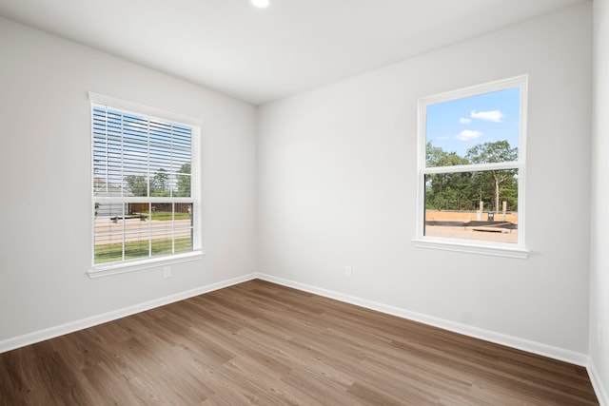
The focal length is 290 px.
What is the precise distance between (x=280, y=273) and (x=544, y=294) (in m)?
3.07

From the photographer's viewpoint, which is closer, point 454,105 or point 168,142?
point 454,105

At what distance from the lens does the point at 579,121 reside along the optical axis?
2.21 meters

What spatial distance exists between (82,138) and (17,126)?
0.45m

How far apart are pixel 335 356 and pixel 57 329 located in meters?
2.53

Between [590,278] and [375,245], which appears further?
[375,245]

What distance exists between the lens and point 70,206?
277 cm

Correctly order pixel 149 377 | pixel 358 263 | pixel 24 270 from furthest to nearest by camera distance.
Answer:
pixel 358 263, pixel 24 270, pixel 149 377

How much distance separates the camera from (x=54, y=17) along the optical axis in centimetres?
240

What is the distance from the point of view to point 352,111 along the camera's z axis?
138 inches

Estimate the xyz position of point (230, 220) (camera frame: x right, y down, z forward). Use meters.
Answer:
(-1.08, 0.25, 4.26)

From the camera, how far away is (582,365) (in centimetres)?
220

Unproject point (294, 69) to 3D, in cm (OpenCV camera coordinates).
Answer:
(-11, -153, 334)

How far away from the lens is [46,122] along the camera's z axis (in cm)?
262

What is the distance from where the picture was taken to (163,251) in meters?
3.60

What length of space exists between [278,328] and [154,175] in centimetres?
226

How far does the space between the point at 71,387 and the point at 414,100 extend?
372 centimetres

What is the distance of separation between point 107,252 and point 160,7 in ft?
7.91

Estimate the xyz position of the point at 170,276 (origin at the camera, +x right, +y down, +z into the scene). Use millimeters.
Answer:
(-1640, 899, 3562)

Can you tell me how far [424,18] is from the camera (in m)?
2.41

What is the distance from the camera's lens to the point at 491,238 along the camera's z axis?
2686 mm

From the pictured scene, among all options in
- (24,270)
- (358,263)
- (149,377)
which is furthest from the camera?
(358,263)

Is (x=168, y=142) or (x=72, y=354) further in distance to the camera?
(x=168, y=142)
